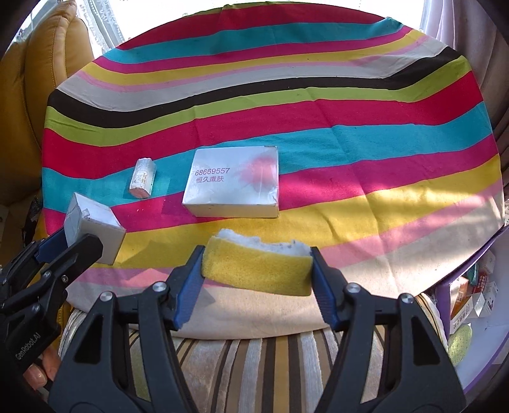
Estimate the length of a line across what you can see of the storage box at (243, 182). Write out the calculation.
True size: about 8.6 cm
Edge pixels: (187, 182), (278, 182)
Size in pixels = 278 - 187 = 91 px
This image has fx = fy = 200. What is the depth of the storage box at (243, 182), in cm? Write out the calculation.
Depth = focal length * true size / size in pixels = 200 * 8.6 / 91 = 18.9 cm
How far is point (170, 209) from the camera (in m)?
0.21
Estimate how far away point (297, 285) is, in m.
0.09
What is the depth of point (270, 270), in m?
0.09
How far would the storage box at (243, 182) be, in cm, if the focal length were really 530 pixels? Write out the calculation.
Depth = focal length * true size / size in pixels = 530 * 8.6 / 91 = 50.1 cm
